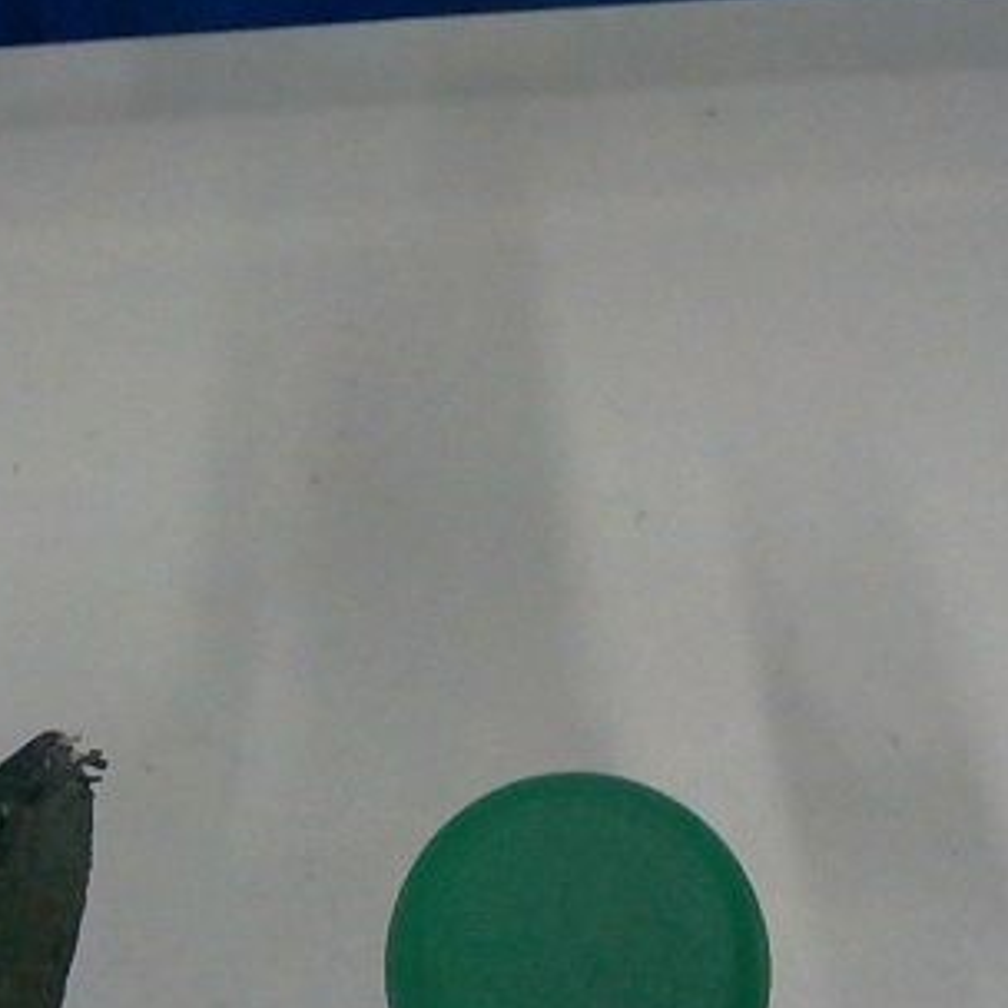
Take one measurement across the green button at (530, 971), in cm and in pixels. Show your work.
Actual size ~ 3.7 cm
Edges: (386, 971), (770, 971)
Size in the image = 770 - 386 = 384 px
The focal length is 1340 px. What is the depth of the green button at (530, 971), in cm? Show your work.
Depth = focal length * actual size / size in the image = 1340 * 3.7 / 384 = 12.9 cm
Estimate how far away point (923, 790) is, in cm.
21.9
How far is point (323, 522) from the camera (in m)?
0.259
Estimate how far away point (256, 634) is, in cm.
24.4
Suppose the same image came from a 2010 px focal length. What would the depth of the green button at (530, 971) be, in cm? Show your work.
Depth = focal length * actual size / size in the image = 2010 * 3.7 / 384 = 19.4 cm
